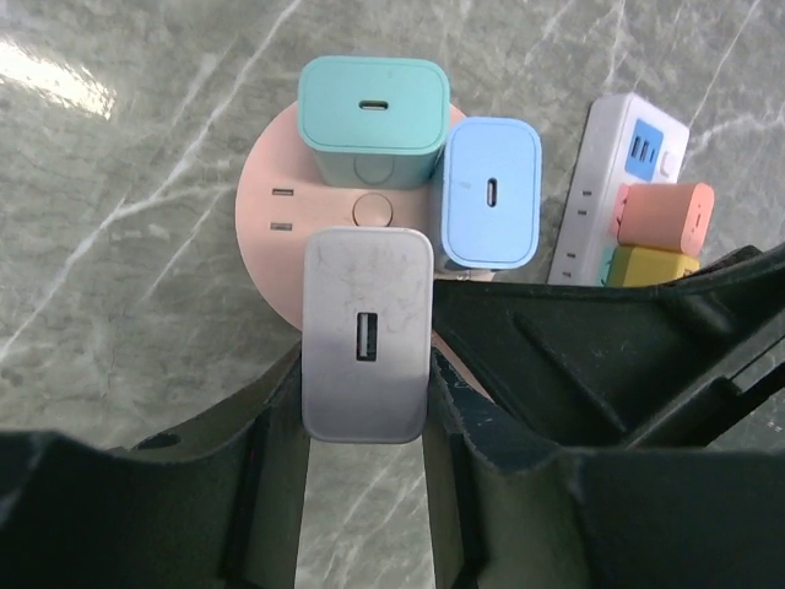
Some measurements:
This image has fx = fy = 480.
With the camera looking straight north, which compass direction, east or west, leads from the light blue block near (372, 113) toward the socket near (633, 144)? east
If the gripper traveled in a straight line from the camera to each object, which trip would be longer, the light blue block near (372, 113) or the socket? the socket
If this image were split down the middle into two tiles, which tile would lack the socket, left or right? left
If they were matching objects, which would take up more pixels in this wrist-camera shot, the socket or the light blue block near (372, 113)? the light blue block
